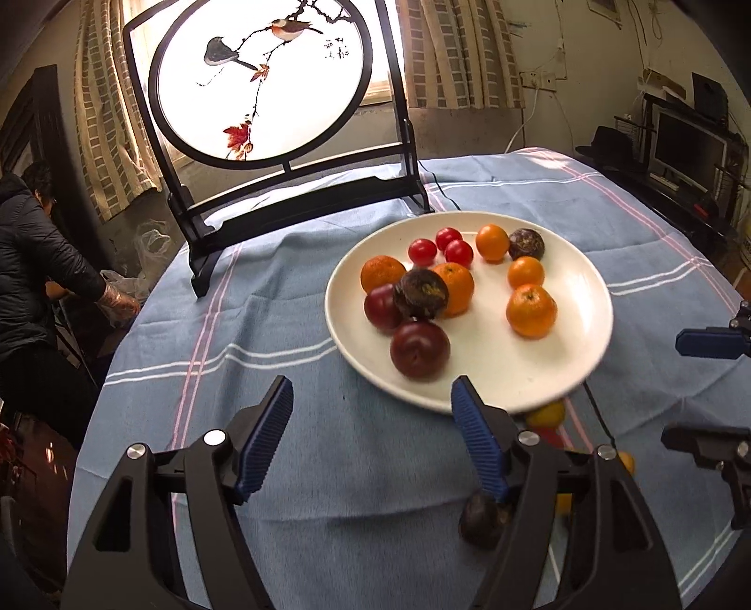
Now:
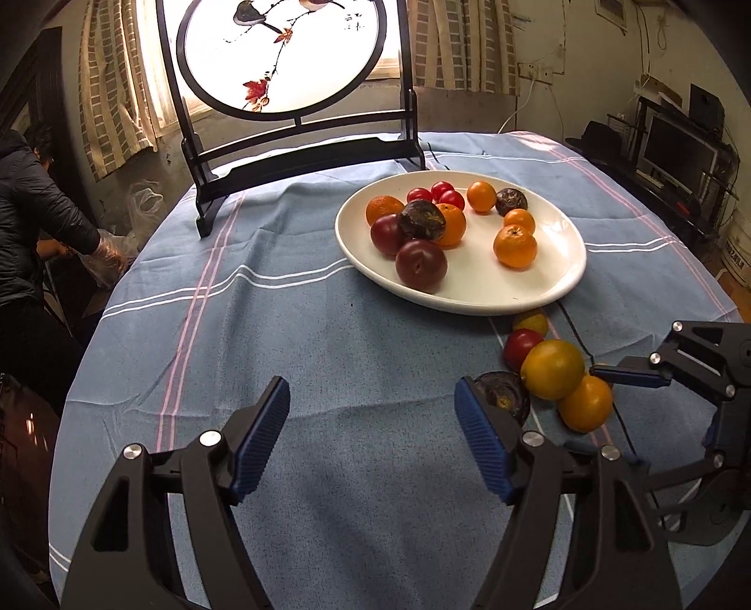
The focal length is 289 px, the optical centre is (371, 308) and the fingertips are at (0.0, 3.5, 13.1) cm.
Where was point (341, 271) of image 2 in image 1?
[335, 350]
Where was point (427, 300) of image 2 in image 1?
[425, 403]
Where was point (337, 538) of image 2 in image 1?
out of view
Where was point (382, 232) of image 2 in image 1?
[376, 308]
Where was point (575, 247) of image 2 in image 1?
[599, 301]
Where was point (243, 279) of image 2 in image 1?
[232, 362]
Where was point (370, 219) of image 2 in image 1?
[365, 287]
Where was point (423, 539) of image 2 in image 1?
out of view
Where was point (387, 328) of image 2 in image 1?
[383, 424]
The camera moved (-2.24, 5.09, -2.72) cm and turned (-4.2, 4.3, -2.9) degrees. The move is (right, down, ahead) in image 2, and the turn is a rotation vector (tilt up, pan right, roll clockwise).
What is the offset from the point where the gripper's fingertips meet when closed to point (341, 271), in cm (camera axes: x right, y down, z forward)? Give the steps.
Match in image 1: (335, 350)
Lens distortion: small
Corrected for the turn = (335, 350) rotated by (4.2, -4.3, 2.9) degrees = (312, 327)
Disparity in y = 327 − 271 = 56 px
Pixels from centre = 327 − 308 = 19 px
Depth = (focal length × move down − pixels from centre × move ahead) / disparity = (289 × 5.09 − 19 × (-2.72)) / 56 = (1471.01 − (-51.68)) / 56 = 1522.69 / 56 = 27.2 cm
Right of the camera = (x − centre x) × depth / focal length = (341 − 371) × 27.2 / 289 = -2.8 cm
Down from the camera = (y − centre y) × depth / focal length = (271 − 308) × 27.2 / 289 = -3.5 cm
From the fingertips = (right, down, depth) − fingertips = (-2.8, -3.5, 27.2) − (0.0, 3.5, 13.1) = (-2.8, -7.0, 14.1) cm
Would the fingertips close on that exact spot? no
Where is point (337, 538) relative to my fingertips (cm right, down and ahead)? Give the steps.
Match in image 1: out of view, so can't triangulate
Depth ≈ 12.1 cm
Right of the camera ≈ -1.9 cm
Down from the camera ≈ 12.7 cm
From the fingertips = (right, down, depth) − fingertips = (-1.9, 12.7, 12.1) − (0.0, 3.5, 13.1) = (-1.9, 9.2, -1.0) cm
Would the fingertips close on that exact spot? no
